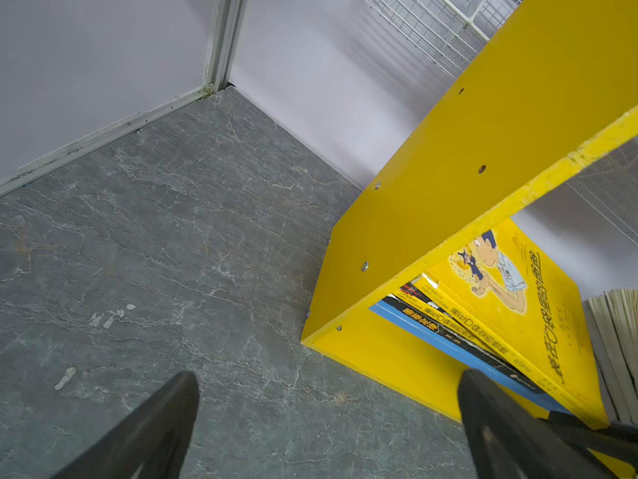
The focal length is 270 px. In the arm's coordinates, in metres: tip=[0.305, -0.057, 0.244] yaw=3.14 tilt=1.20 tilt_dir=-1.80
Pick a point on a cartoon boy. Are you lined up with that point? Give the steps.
Cartoon boy: at (509, 292)
Going straight down, the gripper lands at: (198, 435)
Offset right in the image ≈ 0.214 m
Offset up in the image ≈ 0.095 m
Image right, in the arm's axes = (cos(yaw), sin(yaw)) = (cos(3.14), sin(3.14)) = (-1.000, 0.002)
Image up, in the arm's axes = (-sin(yaw), cos(yaw)) = (-0.002, -1.000)
Move = offset right × image right + offset up × image up = 0.214 × (-1.000, 0.002) + 0.095 × (-0.002, -1.000) = (-0.214, -0.095) m
Target = tip + move = (0.305, -0.057) + (-0.214, -0.095) = (0.091, -0.152) m
Distance to move = √((-0.214)² + (-0.095)²) = 0.234 m
Lined up (within 0.02 m)? 0.234 ≥ 0.02, so no
